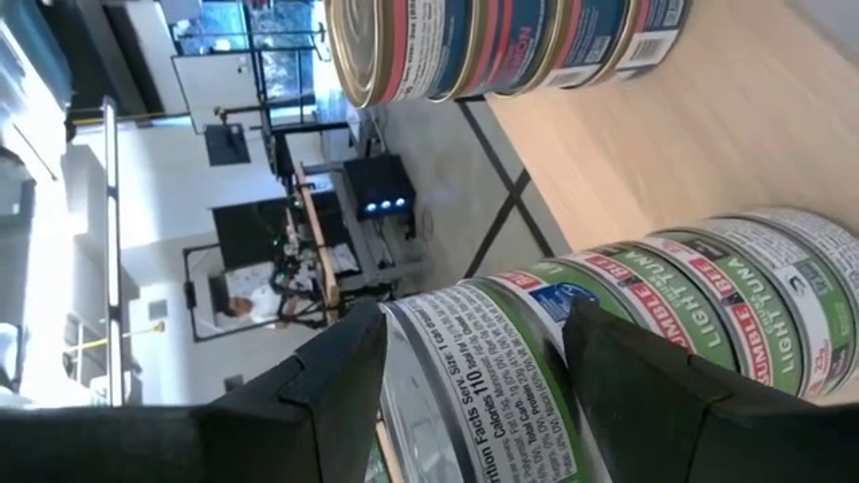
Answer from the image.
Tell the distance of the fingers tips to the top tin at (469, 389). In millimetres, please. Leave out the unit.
16
